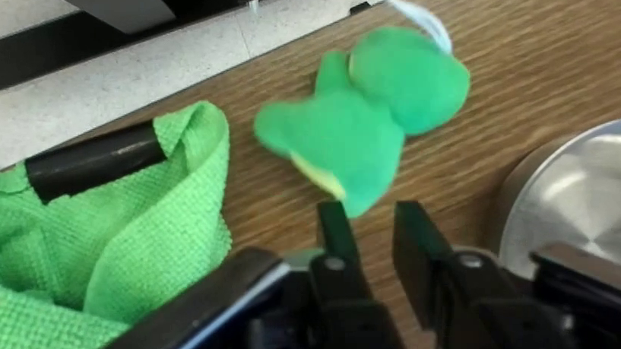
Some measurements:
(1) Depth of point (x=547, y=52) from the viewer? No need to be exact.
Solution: 216 mm
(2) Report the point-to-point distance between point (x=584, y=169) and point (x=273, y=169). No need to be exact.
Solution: 115 mm
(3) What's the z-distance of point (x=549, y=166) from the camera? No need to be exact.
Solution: 207 mm
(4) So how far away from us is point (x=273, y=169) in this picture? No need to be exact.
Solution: 216 mm
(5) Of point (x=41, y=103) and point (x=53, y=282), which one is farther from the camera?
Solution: point (x=41, y=103)
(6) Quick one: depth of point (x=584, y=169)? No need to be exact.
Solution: 209 mm
